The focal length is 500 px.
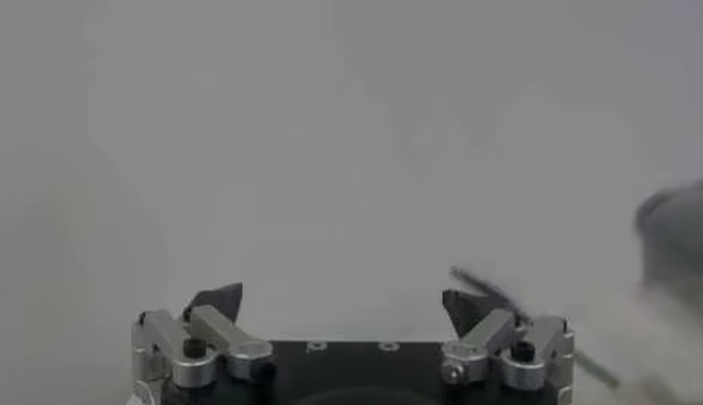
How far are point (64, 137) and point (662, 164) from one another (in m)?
0.637

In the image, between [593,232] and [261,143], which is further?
[593,232]

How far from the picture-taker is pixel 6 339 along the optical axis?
1.851 ft

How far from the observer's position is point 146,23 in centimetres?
45.5

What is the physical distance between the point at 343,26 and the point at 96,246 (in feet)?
1.152

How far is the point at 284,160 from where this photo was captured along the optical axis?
1.715 ft

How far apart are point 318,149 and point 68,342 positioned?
1.223 ft

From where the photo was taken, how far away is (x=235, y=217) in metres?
0.537

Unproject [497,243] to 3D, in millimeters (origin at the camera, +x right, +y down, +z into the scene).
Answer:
(164, 45, 580)

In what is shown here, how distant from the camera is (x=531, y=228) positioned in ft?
1.895

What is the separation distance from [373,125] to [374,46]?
0.263 ft

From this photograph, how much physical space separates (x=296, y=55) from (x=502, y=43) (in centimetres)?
20.8

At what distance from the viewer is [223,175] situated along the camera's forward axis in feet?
1.707

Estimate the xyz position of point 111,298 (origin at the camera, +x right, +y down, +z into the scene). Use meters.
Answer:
(-0.272, 0.108, 0.551)

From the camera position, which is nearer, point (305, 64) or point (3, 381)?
point (305, 64)

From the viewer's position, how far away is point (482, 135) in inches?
21.17

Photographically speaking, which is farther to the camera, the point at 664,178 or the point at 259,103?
the point at 664,178

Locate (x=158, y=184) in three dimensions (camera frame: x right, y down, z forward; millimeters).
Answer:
(-204, -19, 513)

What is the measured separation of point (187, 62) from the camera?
0.474 metres

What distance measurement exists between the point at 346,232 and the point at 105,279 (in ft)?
0.898

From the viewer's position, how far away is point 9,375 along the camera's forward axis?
1.911 ft
